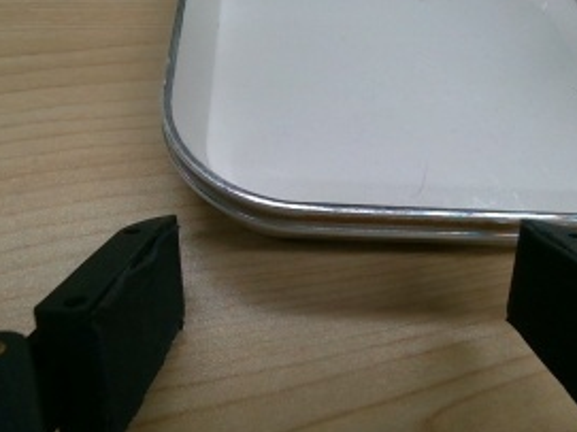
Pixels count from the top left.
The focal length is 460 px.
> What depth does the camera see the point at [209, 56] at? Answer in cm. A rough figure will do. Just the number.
14
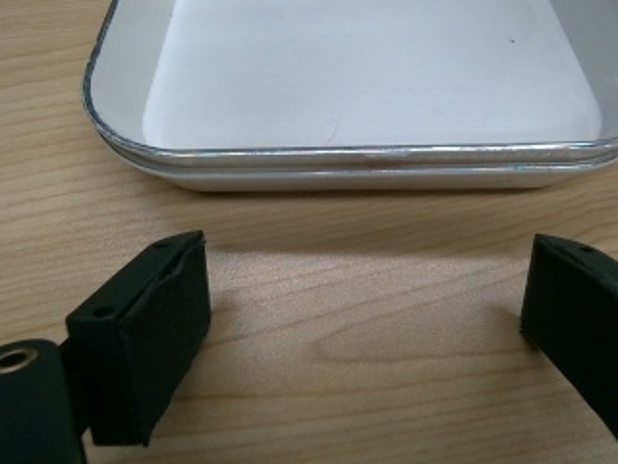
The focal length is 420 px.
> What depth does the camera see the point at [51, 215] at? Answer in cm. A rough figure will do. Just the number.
12
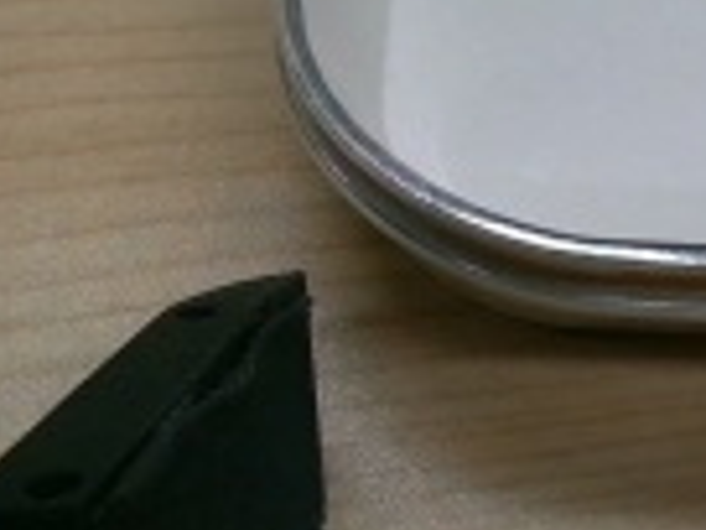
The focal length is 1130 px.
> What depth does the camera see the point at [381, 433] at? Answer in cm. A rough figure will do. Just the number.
11
